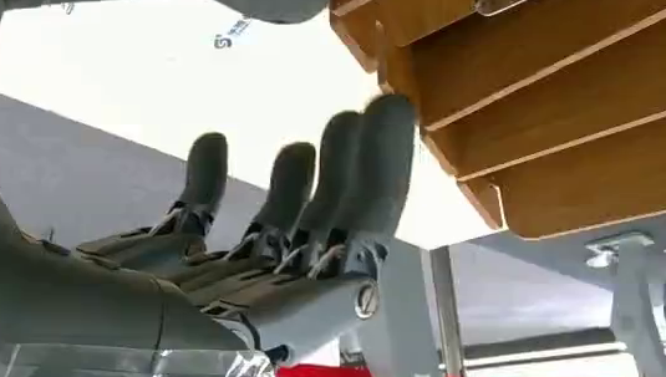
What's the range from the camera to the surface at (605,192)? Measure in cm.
18.8cm
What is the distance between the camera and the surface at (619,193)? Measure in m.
0.185m
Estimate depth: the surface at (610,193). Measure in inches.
7.4in
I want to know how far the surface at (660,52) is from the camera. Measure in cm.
16.5cm
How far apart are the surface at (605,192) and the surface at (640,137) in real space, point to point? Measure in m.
0.022m
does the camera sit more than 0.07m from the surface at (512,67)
yes
